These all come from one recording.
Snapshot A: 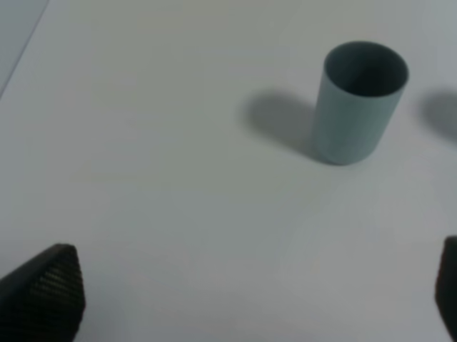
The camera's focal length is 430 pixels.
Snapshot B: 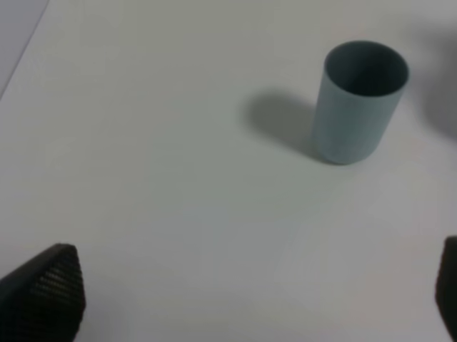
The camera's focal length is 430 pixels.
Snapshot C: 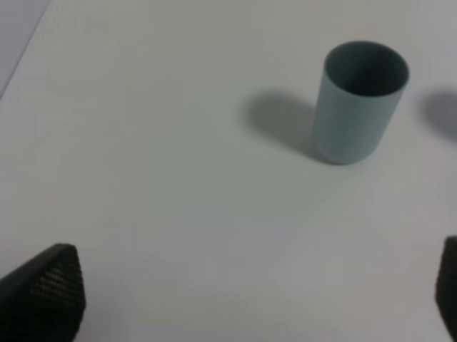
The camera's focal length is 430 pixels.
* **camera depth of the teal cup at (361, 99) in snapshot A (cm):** 33.9
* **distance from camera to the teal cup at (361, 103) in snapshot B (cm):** 34.2
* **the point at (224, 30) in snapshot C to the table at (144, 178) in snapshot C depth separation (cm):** 13.4
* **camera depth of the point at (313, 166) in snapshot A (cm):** 42.0
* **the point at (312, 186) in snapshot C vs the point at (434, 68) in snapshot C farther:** point at (434, 68) in snapshot C
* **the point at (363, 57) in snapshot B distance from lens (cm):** 37.5
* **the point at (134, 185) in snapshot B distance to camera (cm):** 40.9
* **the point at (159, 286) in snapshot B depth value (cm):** 34.8
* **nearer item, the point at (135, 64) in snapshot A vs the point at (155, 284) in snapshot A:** point at (155, 284) in snapshot A
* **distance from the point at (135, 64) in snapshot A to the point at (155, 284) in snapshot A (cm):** 27.3
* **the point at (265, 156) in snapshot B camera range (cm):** 42.6
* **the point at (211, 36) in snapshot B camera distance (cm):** 54.0
